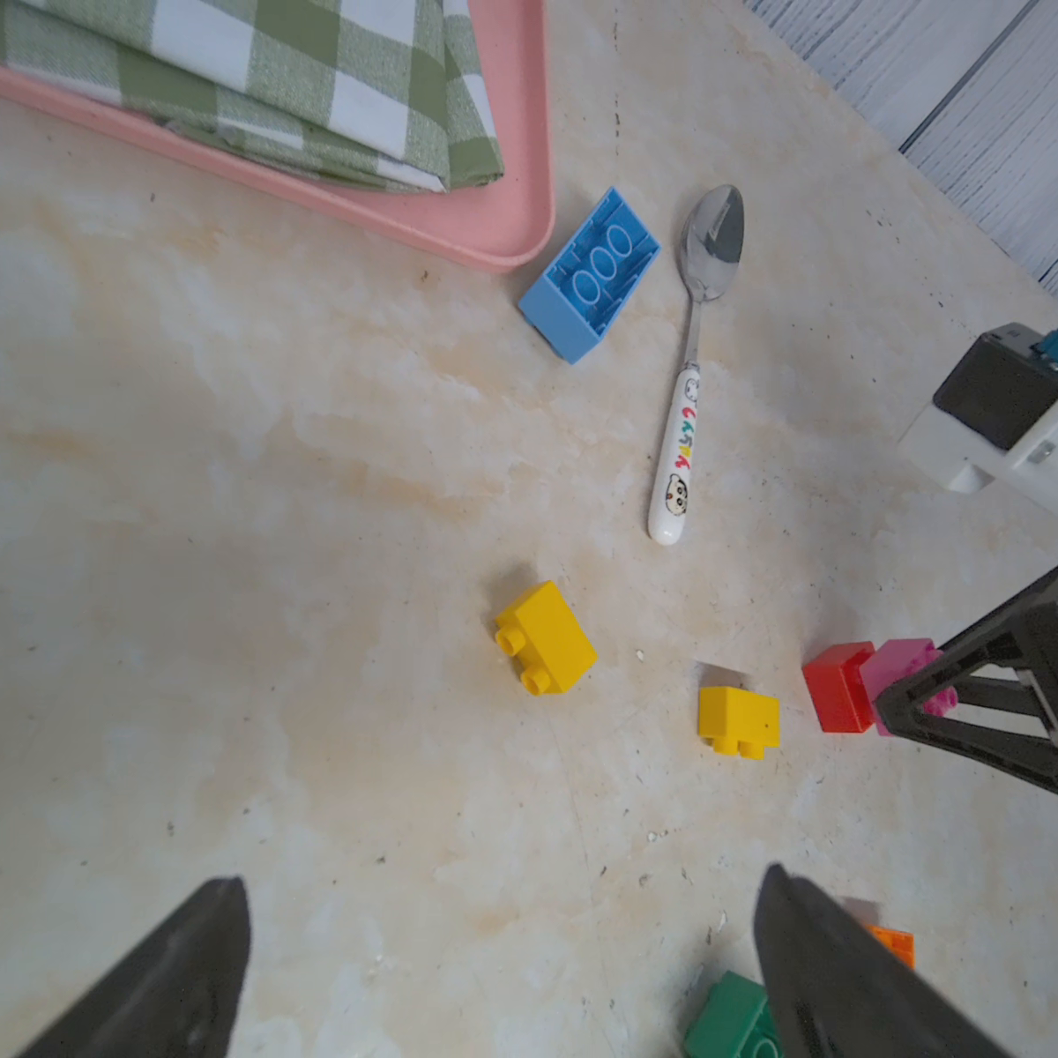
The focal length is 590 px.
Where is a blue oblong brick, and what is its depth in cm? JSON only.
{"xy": [589, 274], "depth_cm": 23.2}
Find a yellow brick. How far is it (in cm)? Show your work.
Pixel: (543, 638)
Edges: (516, 598), (573, 686)
Apparent span = sqrt((573 - 516)**2 + (686 - 598)**2) = 105 px
Physical span ~ 3.4 cm
Depth = focal length * physical span / apparent span = 590 * 3.4 / 105 = 19.1 cm
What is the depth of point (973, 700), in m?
0.240
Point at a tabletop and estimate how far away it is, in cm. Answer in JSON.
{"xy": [83, 550], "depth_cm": 15.3}
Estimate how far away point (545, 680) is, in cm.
20.2
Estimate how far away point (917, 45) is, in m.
0.417
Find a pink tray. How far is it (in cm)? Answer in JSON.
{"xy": [495, 249], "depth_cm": 23.6}
